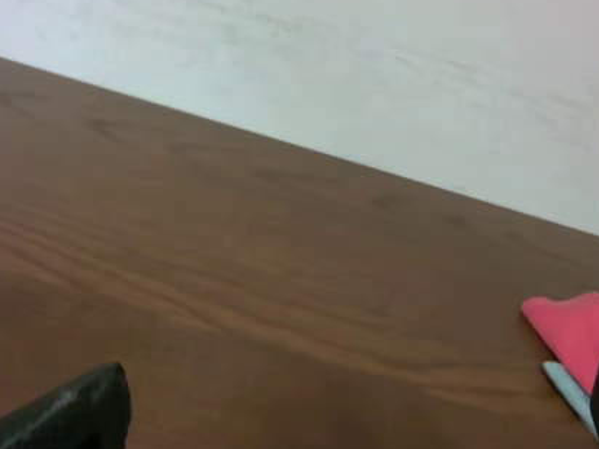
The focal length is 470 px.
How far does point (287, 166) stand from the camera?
0.563 metres

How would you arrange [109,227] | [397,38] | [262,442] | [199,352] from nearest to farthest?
[262,442] → [199,352] → [109,227] → [397,38]

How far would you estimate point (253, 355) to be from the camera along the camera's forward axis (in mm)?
316

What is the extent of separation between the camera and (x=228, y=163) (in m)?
0.535

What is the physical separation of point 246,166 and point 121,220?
0.168 metres

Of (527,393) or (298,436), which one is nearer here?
(298,436)

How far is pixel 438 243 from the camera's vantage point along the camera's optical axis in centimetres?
48.4

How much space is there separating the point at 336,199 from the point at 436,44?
0.213 metres

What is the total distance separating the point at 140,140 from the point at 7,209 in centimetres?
17.4

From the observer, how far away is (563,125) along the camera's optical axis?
0.531 metres

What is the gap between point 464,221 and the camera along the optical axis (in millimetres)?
538

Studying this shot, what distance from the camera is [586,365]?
353mm

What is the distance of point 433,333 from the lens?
36.6cm

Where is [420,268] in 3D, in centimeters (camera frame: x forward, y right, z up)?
(43.8, 11.6, -4.1)

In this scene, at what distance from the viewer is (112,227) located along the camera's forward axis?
400mm

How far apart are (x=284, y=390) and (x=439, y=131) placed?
15.50 inches

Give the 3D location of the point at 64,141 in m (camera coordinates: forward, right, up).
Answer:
(0.503, -0.233, 0.083)

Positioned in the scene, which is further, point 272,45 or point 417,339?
point 272,45

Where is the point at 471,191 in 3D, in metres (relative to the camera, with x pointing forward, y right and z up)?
(0.594, 0.225, 0.044)

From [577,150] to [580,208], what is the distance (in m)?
0.080

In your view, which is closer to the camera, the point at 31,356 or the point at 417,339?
the point at 31,356

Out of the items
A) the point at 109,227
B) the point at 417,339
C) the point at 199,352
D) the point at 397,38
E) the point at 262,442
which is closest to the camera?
the point at 262,442

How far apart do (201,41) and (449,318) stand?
0.436 m
